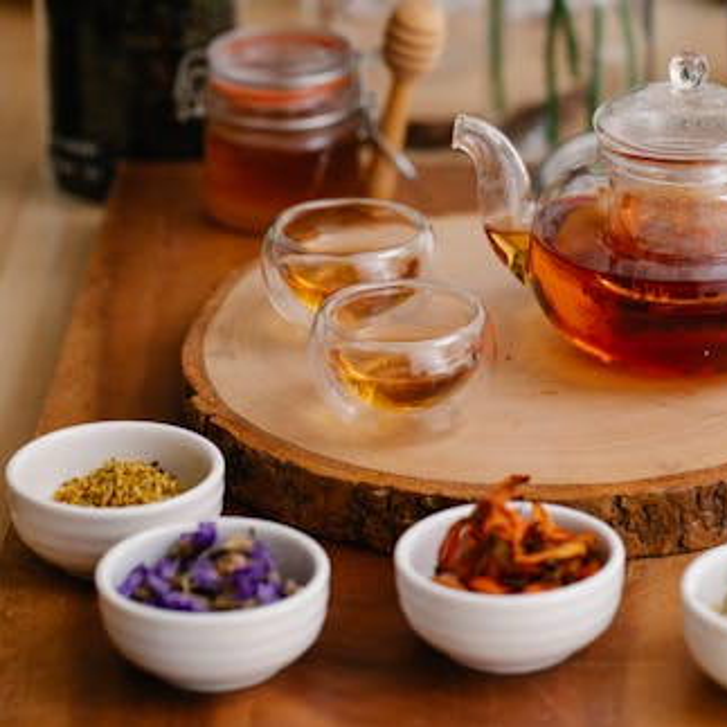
nearer the camera, the glass honey jar or the white ceramic bowl located at 217,631:
the white ceramic bowl
width (the white ceramic bowl located at 217,631):
8 centimetres
true width of the glass honey jar:
9 centimetres
